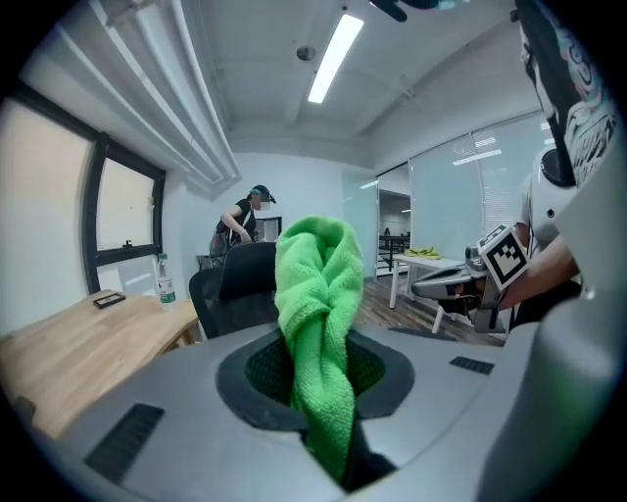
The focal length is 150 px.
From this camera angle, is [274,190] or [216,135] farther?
[274,190]

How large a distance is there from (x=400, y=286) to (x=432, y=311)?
0.999m

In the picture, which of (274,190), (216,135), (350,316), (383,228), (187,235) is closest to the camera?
(350,316)

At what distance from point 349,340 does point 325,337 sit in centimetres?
1.5

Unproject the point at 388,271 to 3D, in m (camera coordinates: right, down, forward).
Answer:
(1.872, 0.594, 3.451)

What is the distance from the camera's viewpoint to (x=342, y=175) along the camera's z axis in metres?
2.822

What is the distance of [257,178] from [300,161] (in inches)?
34.78

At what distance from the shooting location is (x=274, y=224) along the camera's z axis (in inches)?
70.21

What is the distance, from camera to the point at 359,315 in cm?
180.3

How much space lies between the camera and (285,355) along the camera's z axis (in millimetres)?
90

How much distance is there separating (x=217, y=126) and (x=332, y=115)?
8.126 ft

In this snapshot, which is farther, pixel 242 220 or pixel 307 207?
pixel 307 207

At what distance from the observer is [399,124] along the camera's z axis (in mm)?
2127

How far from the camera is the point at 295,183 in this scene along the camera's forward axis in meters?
2.571

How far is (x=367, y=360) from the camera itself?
0.222 feet

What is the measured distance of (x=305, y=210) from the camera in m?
2.648

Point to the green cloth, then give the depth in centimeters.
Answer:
(318, 324), 8.8 centimeters

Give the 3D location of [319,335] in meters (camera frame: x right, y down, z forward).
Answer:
(0.004, 0.057, 0.086)
